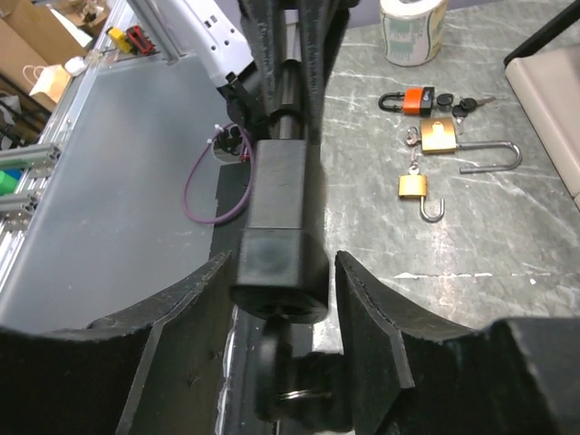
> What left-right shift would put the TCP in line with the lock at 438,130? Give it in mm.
It's 210 mm to the right.
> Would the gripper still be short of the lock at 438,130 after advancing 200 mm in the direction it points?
yes
